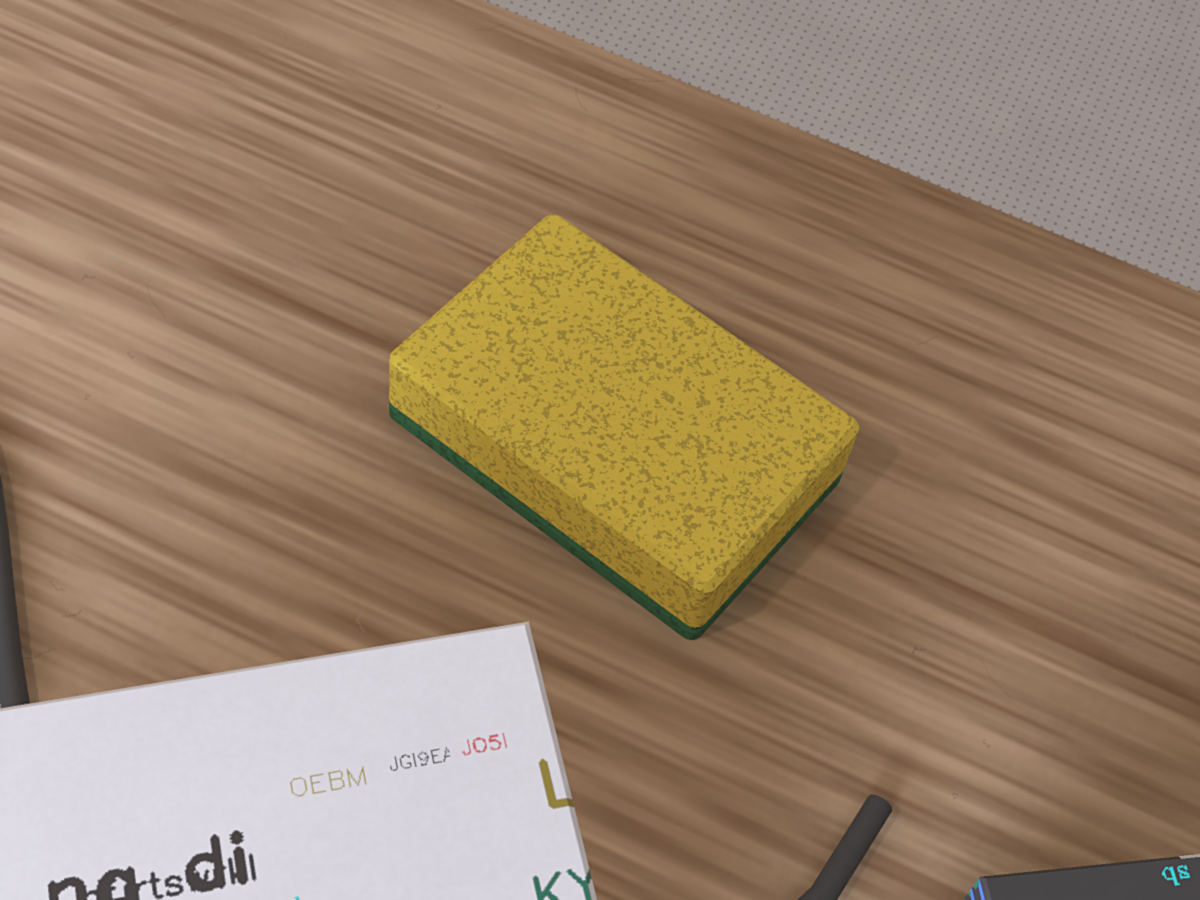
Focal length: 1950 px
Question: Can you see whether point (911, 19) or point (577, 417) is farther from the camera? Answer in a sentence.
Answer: In terms of distance to the camera, between point (911, 19) and point (577, 417) the larger belongs to point (911, 19).

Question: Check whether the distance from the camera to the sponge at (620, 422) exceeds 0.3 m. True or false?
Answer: true

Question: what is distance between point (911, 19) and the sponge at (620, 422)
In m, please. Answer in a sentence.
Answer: The real-world distance between point (911, 19) and the sponge at (620, 422) is approximately 1.10 m.

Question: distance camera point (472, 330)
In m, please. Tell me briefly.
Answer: Along the camera's viewing axis, point (472, 330) is 0.52 m out.

